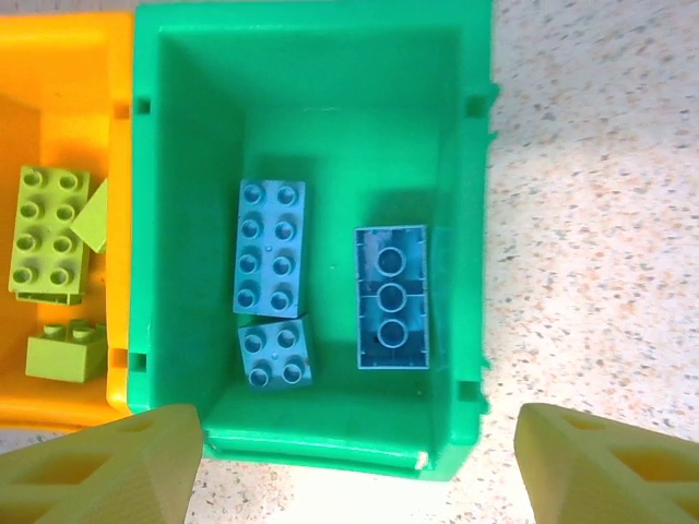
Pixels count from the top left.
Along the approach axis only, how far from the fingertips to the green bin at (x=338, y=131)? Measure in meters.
Around 0.152 m to go.

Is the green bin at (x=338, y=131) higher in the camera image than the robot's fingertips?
Yes.

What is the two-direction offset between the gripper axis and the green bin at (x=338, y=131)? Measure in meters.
It's 0.009 m to the left and 0.038 m up.

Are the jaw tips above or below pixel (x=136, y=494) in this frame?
The jaw tips appear above pixel (x=136, y=494) in the frame.

